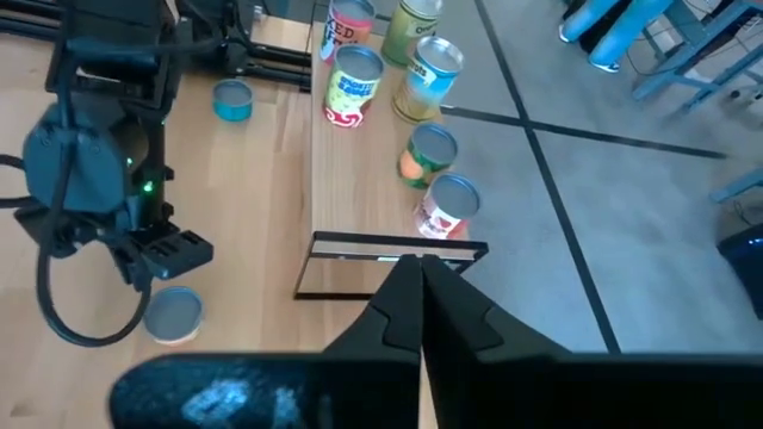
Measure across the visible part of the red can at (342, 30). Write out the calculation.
Actual span ≈ 6.0 cm
Opposite edges: (326, 27), (368, 36)
Span in the image = √((368 − 326)² + (36 − 27)²) = 43 px
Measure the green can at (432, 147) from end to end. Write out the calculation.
Actual span ≈ 8.4 cm
Opposite edges: (413, 186), (443, 126)
Span in the image = √((443 − 413)² + (186 − 126)²) = 67 px
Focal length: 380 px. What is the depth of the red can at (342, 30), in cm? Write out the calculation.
Distance = focal length × actual span / span in the image = 380 × 6.0 / 43 = 53.0 cm
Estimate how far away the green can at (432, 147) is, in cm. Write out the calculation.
Distance = focal length × actual span / span in the image = 380 × 8.4 / 67 = 47.6 cm
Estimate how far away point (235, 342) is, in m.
0.475
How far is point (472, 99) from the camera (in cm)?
233.8
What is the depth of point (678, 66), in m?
2.753
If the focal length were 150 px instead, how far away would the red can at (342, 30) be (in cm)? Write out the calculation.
Distance = focal length × actual span / span in the image = 150 × 6.0 / 43 = 20.9 cm
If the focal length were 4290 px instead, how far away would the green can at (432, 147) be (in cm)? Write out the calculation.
Distance = focal length × actual span / span in the image = 4290 × 8.4 / 67 = 537.9 cm
